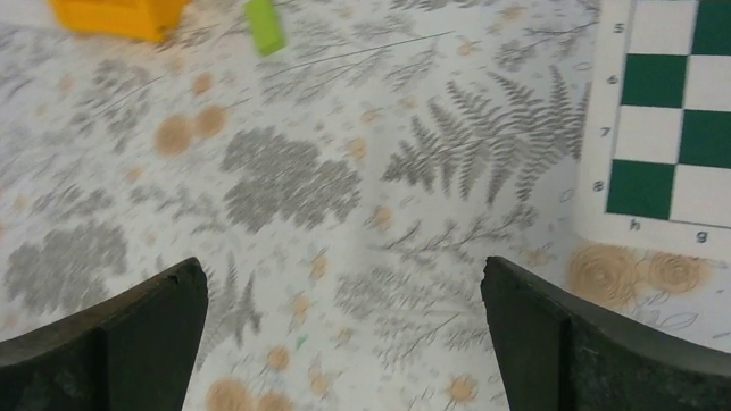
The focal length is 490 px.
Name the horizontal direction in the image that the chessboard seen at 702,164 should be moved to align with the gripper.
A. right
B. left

B

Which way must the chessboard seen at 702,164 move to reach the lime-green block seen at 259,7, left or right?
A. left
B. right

A

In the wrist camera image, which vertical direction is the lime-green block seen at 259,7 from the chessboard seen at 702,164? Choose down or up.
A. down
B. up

B

